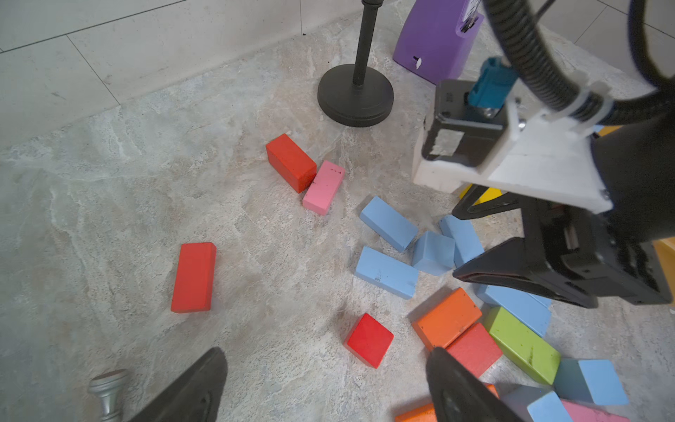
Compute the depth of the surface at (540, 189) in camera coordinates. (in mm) 117
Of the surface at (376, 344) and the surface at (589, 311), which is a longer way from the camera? surface at (589, 311)
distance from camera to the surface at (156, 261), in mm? 233
